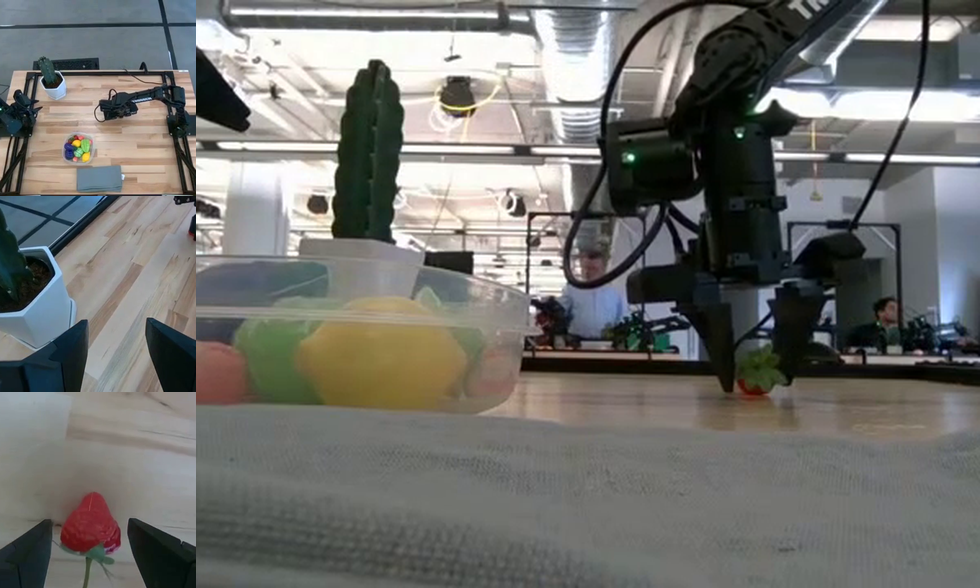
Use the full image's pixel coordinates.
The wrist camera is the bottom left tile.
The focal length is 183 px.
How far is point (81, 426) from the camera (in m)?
0.097
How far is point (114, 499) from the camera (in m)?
0.111
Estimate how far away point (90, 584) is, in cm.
12.8
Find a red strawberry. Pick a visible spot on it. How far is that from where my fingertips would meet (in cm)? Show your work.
Where the fingertips would meet: pixel (91, 525), depth ≈ 10.9 cm
Red strawberry: pixel (88, 527), depth ≈ 8.8 cm
Forward = object depth - fingertip depth = 8.8 - 10.9 = -2.1 cm
Right of the fingertips ≈ -0.3 cm
Down from the fingertips ≈ -0.3 cm
Straight-line distance = √(forward² + right² + down²) = √((-2.1)² + (-0.3)² + (-0.3)²) = 2.1 cm
